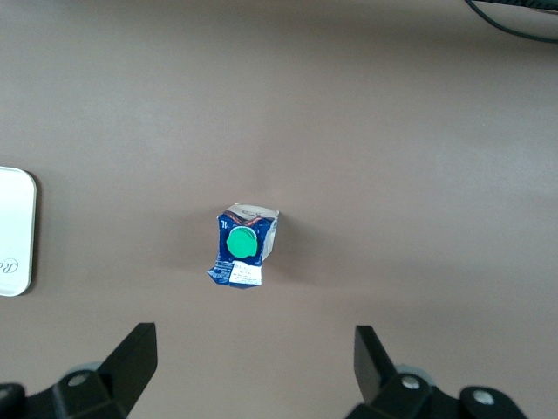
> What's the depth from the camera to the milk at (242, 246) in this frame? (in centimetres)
Roughly 37.3 cm
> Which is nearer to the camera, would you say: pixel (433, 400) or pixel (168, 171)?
Pixel (433, 400)
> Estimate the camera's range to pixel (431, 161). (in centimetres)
Roughly 54.6 cm
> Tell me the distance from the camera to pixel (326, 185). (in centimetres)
Roughly 55.5 cm
